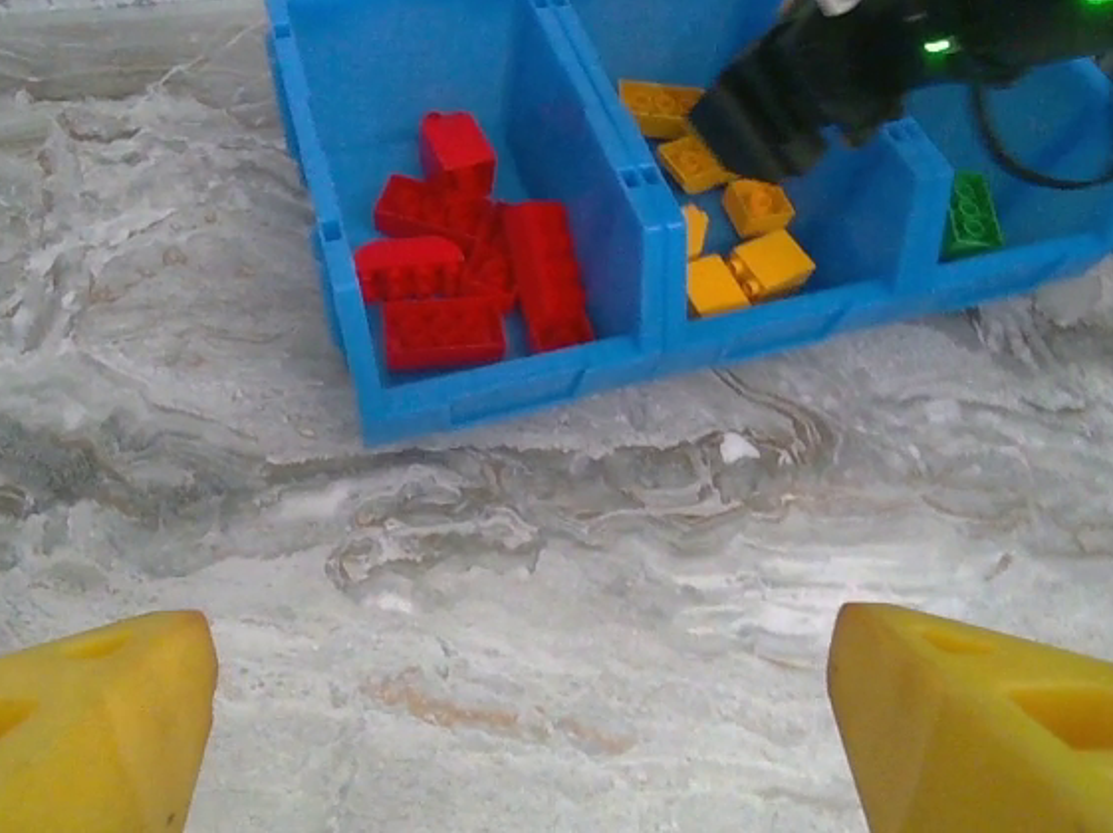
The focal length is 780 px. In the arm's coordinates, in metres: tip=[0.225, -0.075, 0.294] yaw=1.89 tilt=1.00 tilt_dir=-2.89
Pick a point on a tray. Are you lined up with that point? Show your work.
Tray: pixel (459, 411)
Going straight down, the gripper lands at: (451, 780)
Error right in the image: about -0.004 m
Error up in the image: about 0.156 m
Image right, in the arm's axes = (cos(yaw), sin(yaw)) = (cos(1.89), sin(1.89)) = (-0.314, 0.949)
Image up, in the arm's axes = (-sin(yaw), cos(yaw)) = (-0.949, -0.314)
Move = error right * image right + error up * image up = -0.004 * (-0.314, 0.949) + 0.156 * (-0.949, -0.314) = (-0.147, -0.053) m
Target = tip + move = (0.225, -0.075) + (-0.147, -0.053) = (0.078, -0.128) m
Distance to move = sqrt((-0.147)^2 + (-0.053)^2) = 0.156 m
Lined up (within 0.02 m)? 0.156 >= 0.02, so no
